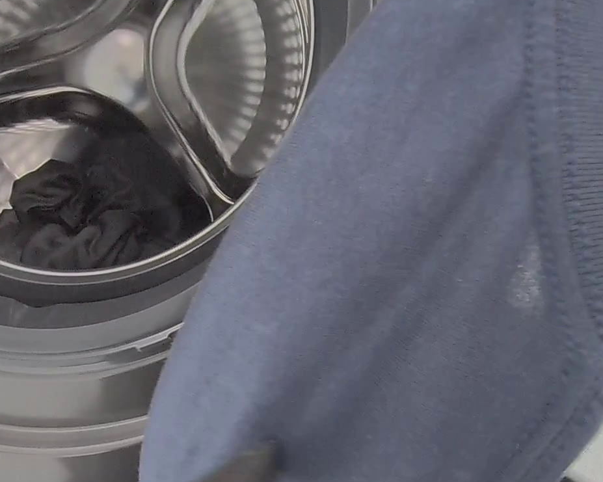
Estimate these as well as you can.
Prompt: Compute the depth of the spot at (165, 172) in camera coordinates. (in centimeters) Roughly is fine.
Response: Depth: 43 cm.

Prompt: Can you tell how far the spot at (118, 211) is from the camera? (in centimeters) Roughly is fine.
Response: About 34 cm from the camera.

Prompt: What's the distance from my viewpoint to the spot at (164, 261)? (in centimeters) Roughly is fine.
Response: Close to 24 cm.

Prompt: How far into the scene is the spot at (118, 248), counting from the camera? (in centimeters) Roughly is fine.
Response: Approximately 31 cm.

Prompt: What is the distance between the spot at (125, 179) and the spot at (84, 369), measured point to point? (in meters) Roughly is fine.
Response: Roughly 0.28 m in a straight line.

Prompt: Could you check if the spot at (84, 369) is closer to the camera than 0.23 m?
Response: yes

